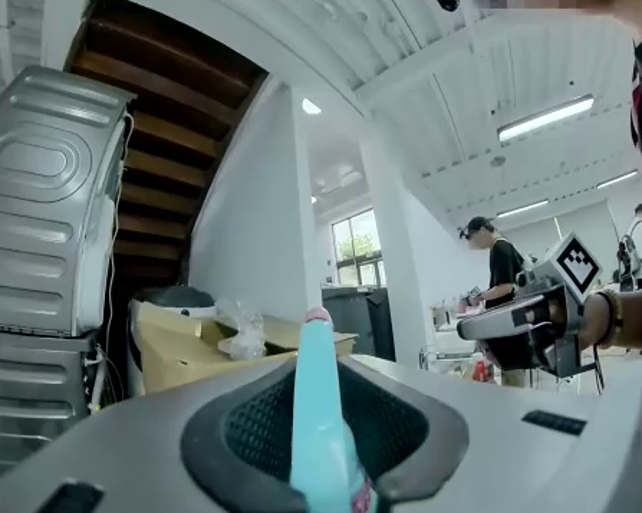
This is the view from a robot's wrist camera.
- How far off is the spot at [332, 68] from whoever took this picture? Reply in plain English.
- The image puts the spot at [332, 68] at a depth of 1.39 metres.
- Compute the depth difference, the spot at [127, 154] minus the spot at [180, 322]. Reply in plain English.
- The front-to-back separation from the spot at [180, 322] back to the spot at [127, 154] is 0.35 metres.
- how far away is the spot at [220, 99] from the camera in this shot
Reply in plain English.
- From the viewpoint of this photo, the spot at [220, 99] is 1.27 metres away.
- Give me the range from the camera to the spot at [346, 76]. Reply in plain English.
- The depth at the spot at [346, 76] is 1.48 metres.
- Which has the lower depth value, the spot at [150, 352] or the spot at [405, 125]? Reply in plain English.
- The nearer to the camera, of the spot at [150, 352] and the spot at [405, 125], is the spot at [150, 352].
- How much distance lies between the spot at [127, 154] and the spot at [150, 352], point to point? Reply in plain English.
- distance from the spot at [127, 154] to the spot at [150, 352] is roughly 1.49 metres
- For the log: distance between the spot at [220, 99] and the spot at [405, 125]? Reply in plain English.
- The 3D distance between the spot at [220, 99] and the spot at [405, 125] comes to 1.85 metres.
